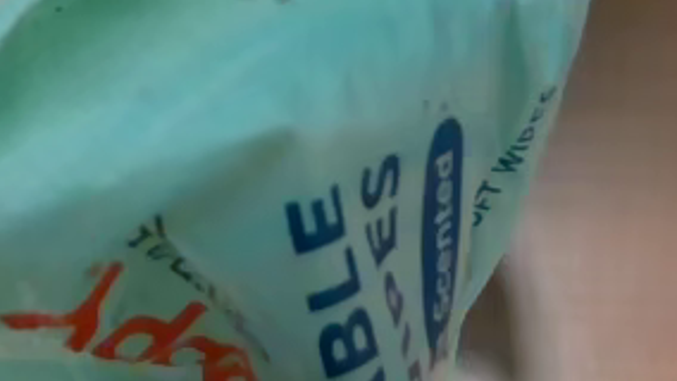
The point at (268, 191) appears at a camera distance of 0.059 meters.
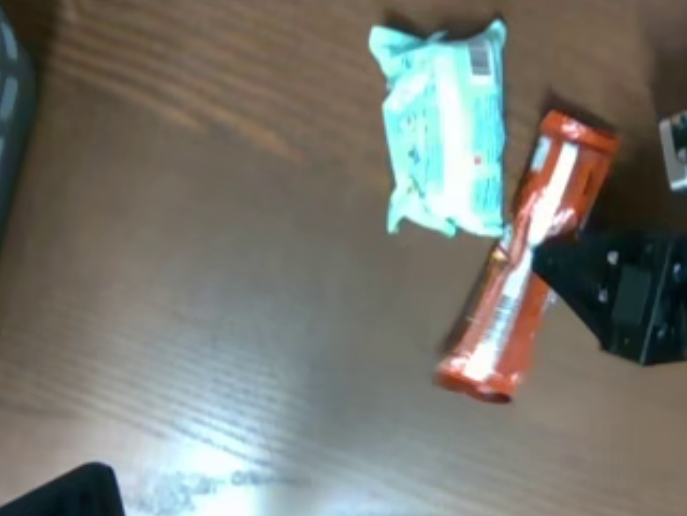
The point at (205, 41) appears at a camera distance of 0.427 meters.
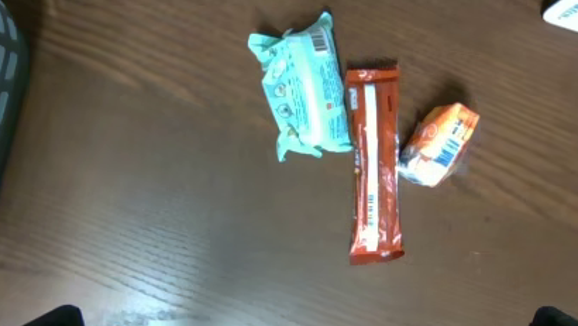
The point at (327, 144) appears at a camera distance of 0.404 meters.
